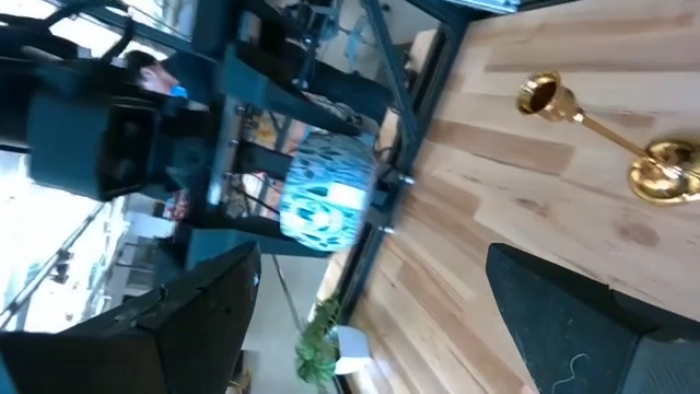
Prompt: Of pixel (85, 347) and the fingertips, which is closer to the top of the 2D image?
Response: The fingertips are closer to the top edge than pixel (85, 347).

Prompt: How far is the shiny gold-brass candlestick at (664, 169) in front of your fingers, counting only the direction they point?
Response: Approx. 21.1 cm.

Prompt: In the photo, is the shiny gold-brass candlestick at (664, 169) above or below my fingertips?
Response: In the photo, the shiny gold-brass candlestick at (664, 169) is above the fingertips.

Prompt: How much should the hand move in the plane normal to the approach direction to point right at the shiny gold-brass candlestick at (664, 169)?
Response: Move 27.1 cm right and 2.6 cm down.

